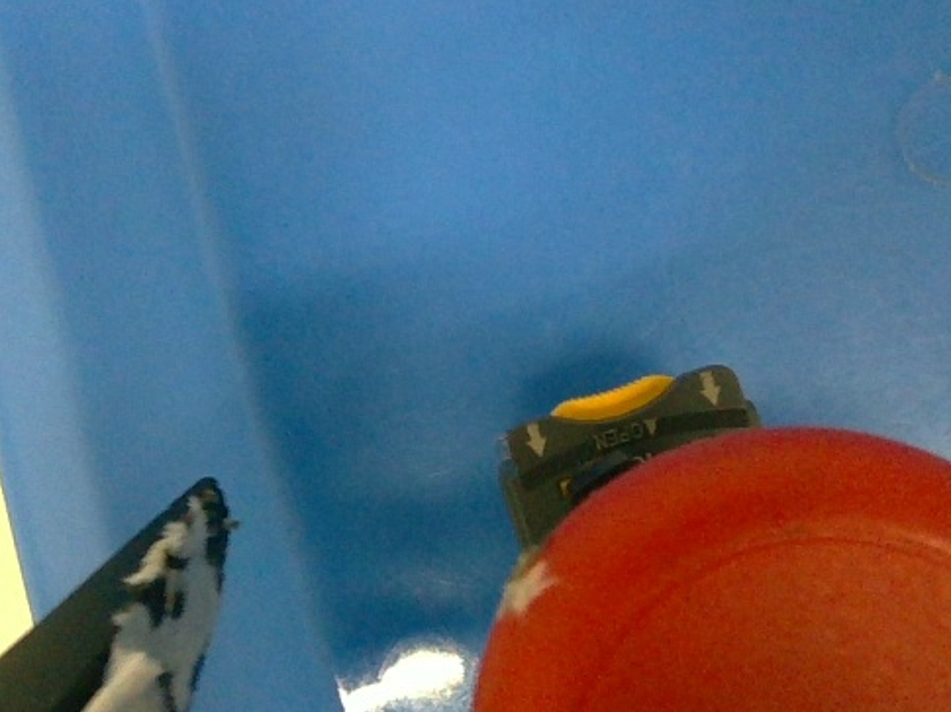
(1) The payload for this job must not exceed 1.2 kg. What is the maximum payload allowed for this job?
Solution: The maximum payload allowed is 1.2 kg.
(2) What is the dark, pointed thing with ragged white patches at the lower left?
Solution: It appears to be one of the gripper's fingers.
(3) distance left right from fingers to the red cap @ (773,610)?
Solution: right: 0.6 in
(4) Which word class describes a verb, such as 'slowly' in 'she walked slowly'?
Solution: An adverb is the word class that describes a verb.
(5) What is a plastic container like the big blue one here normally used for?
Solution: Holding or storing things
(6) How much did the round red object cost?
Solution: The photo can't show what the round red object cost.
